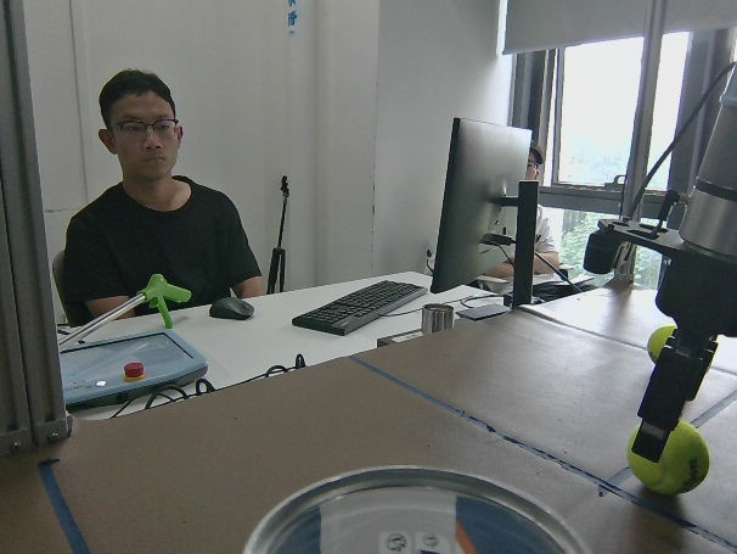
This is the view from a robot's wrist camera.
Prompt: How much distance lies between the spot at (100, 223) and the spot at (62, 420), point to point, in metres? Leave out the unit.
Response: 0.93

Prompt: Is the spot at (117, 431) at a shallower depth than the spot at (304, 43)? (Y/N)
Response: Y.

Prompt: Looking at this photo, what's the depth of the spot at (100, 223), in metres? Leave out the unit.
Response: 1.38

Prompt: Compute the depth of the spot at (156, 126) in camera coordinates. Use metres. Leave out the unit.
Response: 1.37

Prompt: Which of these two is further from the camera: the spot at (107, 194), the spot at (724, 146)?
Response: spot at (107, 194)

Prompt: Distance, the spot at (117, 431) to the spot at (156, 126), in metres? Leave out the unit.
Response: 0.97

